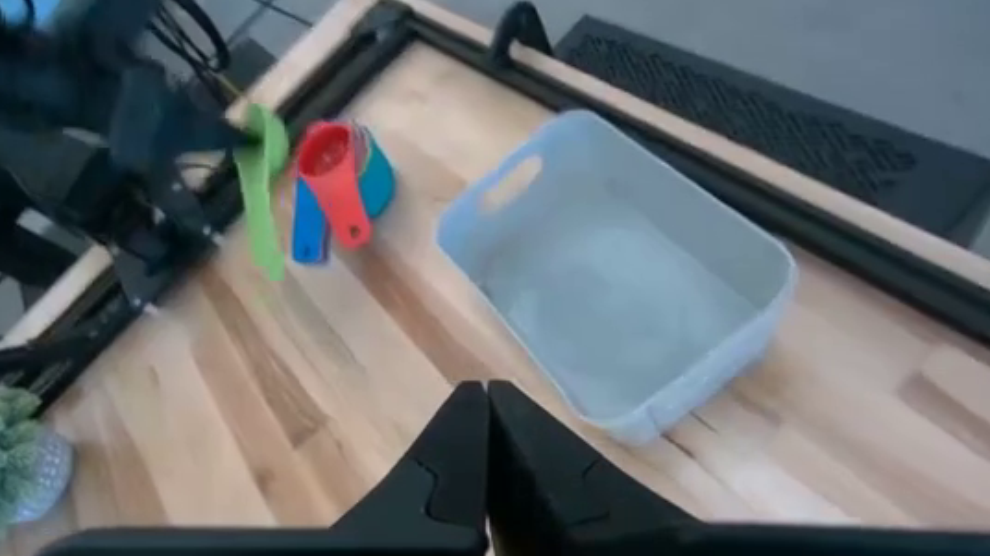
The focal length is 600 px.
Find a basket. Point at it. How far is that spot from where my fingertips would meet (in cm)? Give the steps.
Where the fingertips would meet: pixel (480, 408), depth ~ 10.9 cm
Basket: pixel (621, 292), depth ~ 42.0 cm
Forward = object depth - fingertip depth = 42.0 - 10.9 = 31.1 cm
Right of the fingertips ~ 12.9 cm
Down from the fingertips ~ -2.8 cm
Total distance = sqrt(forward**2 + right**2 + down**2) = sqrt(31.1**2 + 12.9**2 + (-2.8)**2) = 33.8 cm
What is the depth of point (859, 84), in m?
1.268
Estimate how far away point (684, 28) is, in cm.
154.8
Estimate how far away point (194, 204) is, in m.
0.663
